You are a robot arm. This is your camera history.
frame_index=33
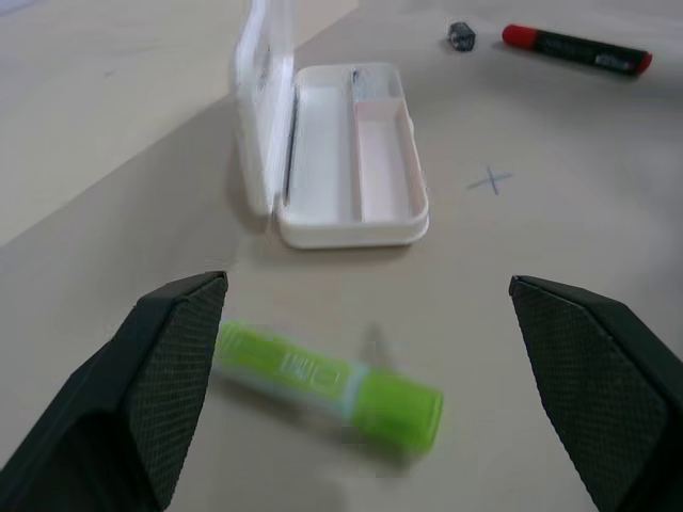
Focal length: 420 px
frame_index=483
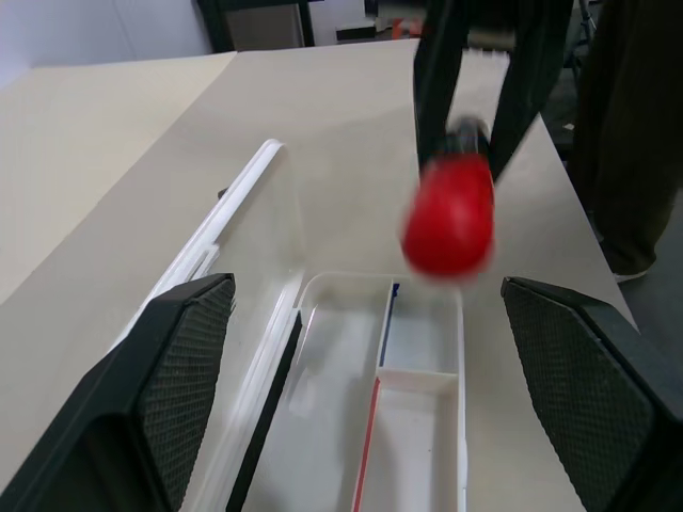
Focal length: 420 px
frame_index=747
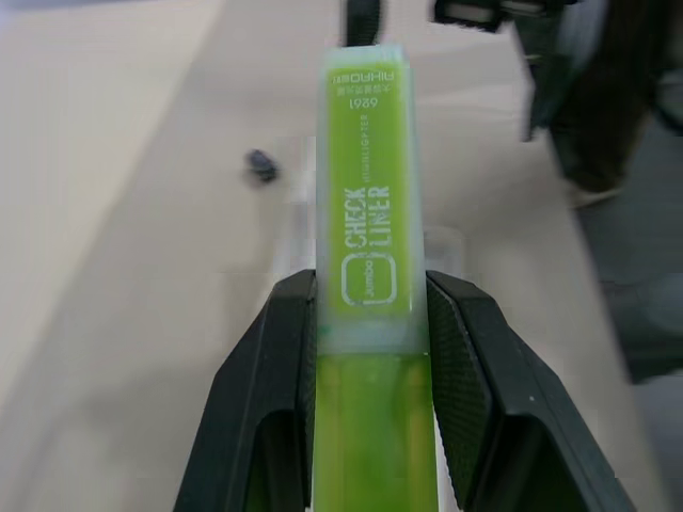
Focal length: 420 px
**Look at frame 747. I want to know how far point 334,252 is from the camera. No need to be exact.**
9 cm

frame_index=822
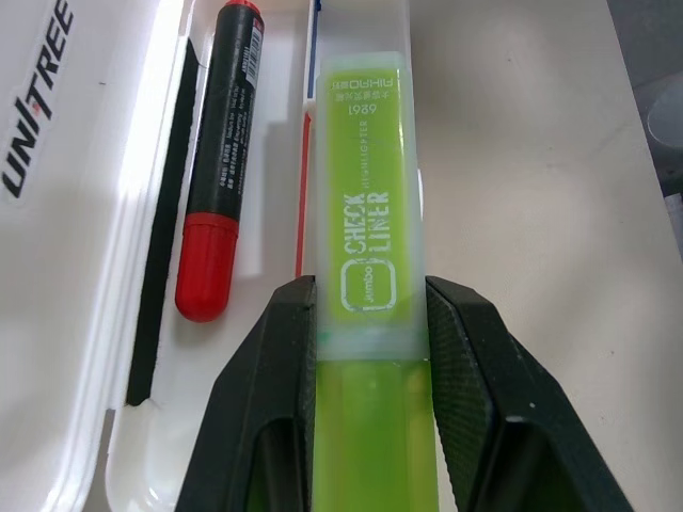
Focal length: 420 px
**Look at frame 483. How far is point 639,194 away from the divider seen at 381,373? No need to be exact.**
89 cm

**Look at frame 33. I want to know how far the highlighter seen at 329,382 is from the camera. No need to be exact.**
17 cm

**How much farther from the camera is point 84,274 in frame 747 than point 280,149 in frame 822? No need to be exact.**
18 cm

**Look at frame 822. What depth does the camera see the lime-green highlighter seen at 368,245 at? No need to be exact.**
9 cm

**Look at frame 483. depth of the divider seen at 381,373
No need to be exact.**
21 cm

